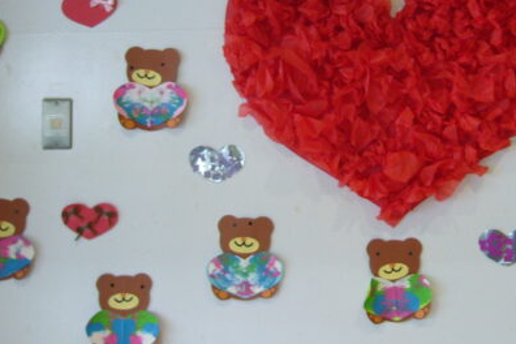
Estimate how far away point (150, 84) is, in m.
2.349
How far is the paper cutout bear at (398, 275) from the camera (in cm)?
235.9
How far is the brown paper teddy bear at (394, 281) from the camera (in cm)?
235.9
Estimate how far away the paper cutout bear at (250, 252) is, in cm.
233.3
